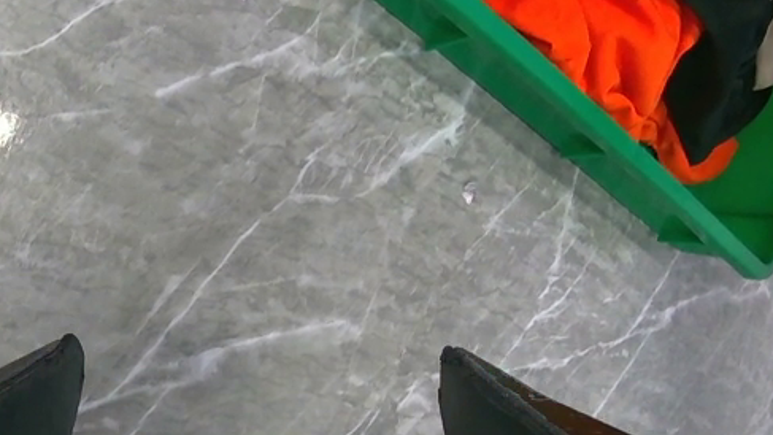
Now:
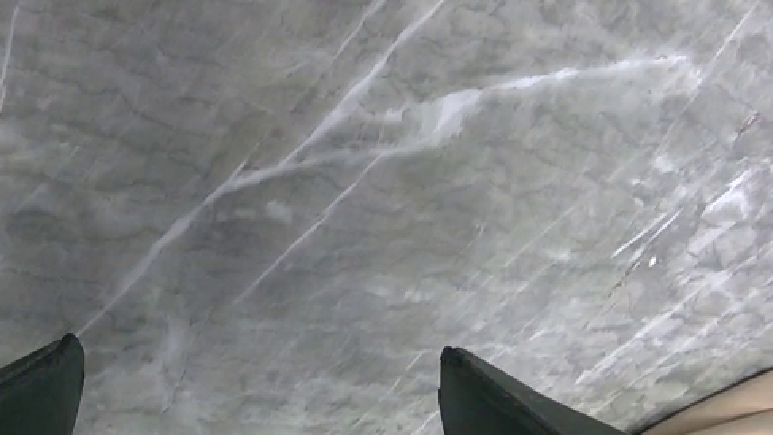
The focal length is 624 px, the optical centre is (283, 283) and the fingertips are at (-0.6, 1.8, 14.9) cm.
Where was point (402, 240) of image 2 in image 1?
out of view
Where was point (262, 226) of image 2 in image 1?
[101, 433]
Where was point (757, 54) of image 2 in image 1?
[390, 316]
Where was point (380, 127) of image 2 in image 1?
[166, 372]
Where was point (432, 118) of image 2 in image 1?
[197, 365]
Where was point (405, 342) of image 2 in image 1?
out of view
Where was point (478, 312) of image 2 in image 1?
out of view
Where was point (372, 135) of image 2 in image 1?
[162, 376]
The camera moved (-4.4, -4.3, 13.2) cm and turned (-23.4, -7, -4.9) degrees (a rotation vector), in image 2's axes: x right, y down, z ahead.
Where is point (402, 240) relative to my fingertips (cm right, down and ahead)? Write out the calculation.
Same point in image 1: out of view, so can't triangulate
Depth ≈ 19.2 cm
Right of the camera = (x − centre x) × depth ÷ focal length = (402 − 283) × 19.2 ÷ 624 = 3.7 cm
Down from the camera = (y − centre y) × depth ÷ focal length = (240 − 283) × 19.2 ÷ 624 = -1.3 cm
From the fingertips = (right, down, depth) − fingertips = (3.7, -1.3, 19.2) − (-0.6, 1.8, 14.9) = (4.3, -3.1, 4.3) cm
Would the fingertips close on that exact spot? no
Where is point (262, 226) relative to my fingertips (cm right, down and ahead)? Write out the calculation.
Same point in image 1: (101, 433)
Lens distortion: small
With the camera's turn undone = (101, 433) rotated by (23.4, 7, 4.9) degrees = (182, 161)
Disparity in x = 182 − 262 = -80 px
Pixels from centre = 182 − 283 = -101 px
Depth = (focal length × move right − pixels from centre × move ahead) ÷ disparity = (624 × (-4.4) − (-101) × 13.2) ÷ (-80) = (-2745.6 − (-1333.2)) ÷ (-80) = -1412.4 ÷ (-80) = 17.7 cm
Right of the camera = (x − centre x) × depth ÷ focal length = (262 − 283) × 17.7 ÷ 624 = -0.6 cm
Down from the camera = (y − centre y) × depth ÷ focal length = (226 − 283) × 17.7 ÷ 624 = -1.6 cm
From the fingertips = (right, down, depth) − fingertips = (-0.6, -1.6, 17.7) − (-0.6, 1.8, 14.9) = (0.0, -3.4, 2.8) cm
Would the fingertips close on that exact spot? no
